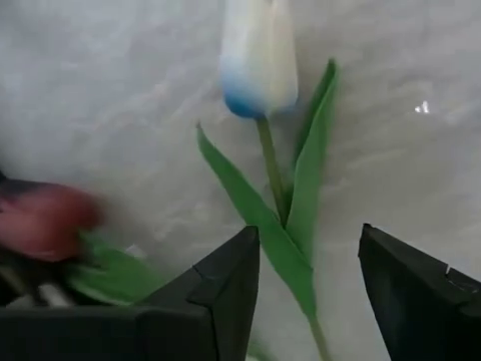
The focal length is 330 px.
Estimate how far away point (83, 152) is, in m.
0.17
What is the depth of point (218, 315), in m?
0.06
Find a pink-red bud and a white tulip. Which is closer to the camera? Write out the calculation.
Pink-red bud: at (35, 218), depth ≈ 14.3 cm
White tulip: at (257, 55), depth ≈ 11.2 cm
Comparison: 11.2 < 14.3
Closer: white tulip
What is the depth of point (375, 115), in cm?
14.5
